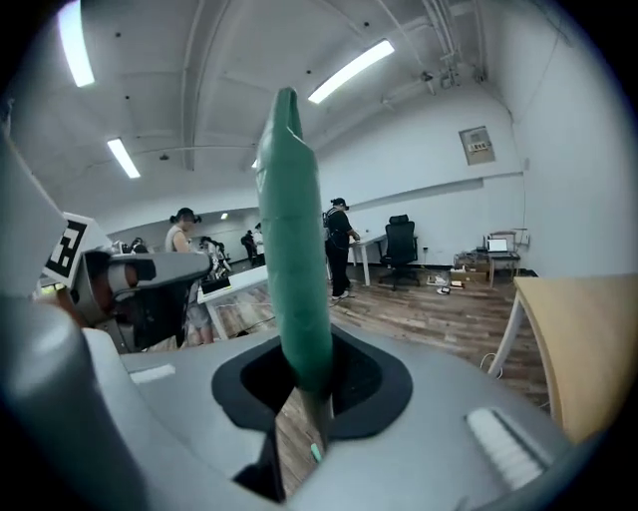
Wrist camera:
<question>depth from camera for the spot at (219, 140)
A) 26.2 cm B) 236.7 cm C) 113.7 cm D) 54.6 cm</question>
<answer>B</answer>
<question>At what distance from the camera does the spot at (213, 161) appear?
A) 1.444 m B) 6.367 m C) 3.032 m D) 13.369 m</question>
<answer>C</answer>
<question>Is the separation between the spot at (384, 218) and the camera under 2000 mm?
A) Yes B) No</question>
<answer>B</answer>
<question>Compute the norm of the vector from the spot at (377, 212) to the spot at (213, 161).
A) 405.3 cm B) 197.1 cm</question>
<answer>A</answer>
